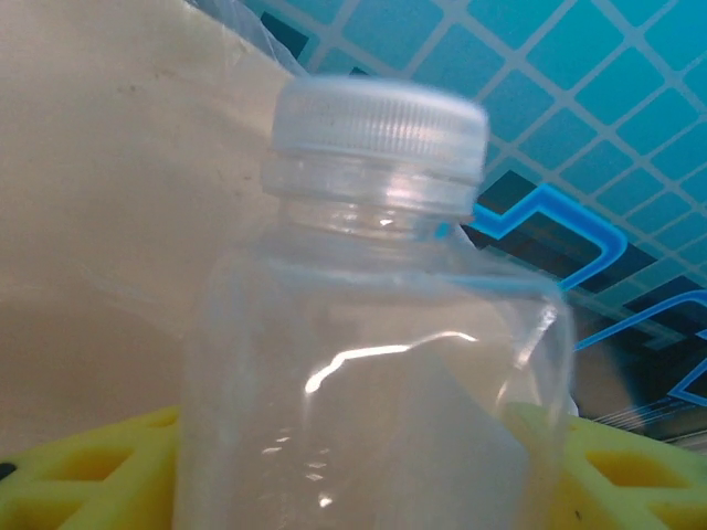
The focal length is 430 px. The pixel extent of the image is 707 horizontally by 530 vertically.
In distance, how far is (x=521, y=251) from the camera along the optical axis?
303 millimetres

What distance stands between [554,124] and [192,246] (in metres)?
0.19

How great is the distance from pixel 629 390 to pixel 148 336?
0.59 m

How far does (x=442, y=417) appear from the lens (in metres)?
0.06

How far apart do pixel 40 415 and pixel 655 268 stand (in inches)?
17.57

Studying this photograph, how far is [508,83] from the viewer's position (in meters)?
0.20

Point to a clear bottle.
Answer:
(376,331)

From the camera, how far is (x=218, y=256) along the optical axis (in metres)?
0.19

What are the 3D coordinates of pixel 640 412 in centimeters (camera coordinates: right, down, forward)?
(43.2, 22.3, 64.1)

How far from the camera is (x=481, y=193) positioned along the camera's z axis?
0.840 feet

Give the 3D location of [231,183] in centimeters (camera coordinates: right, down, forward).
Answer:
(-4.8, -3.2, 16.8)

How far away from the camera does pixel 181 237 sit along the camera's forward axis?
0.19m

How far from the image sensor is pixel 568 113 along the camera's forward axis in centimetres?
21.5

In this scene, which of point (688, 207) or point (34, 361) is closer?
point (34, 361)

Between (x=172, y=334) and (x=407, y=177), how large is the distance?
17.2 centimetres

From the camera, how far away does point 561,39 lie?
0.18 metres

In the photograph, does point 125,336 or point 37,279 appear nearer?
point 37,279

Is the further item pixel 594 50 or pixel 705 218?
pixel 705 218
